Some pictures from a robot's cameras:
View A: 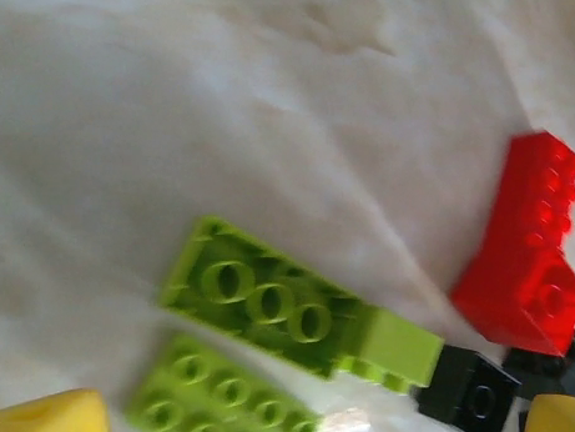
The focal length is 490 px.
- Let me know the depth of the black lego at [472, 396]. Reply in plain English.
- I'd estimate 191 mm.
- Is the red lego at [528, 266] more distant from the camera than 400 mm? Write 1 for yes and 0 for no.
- 0
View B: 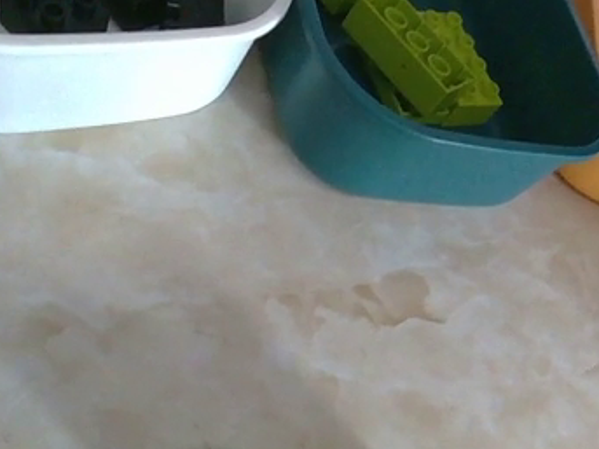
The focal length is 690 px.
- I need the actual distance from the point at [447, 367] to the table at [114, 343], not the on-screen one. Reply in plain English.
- I'd say 143 mm.
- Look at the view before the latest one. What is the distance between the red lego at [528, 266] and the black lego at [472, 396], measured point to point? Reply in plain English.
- Roughly 57 mm.
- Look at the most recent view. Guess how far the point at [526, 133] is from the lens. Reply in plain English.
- I'd estimate 375 mm.
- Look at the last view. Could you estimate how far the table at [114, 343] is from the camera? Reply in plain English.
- Depth: 247 mm.
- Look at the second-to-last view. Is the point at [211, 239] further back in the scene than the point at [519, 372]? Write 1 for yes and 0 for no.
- 0
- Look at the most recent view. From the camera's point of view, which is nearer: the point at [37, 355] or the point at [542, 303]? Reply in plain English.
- the point at [37, 355]
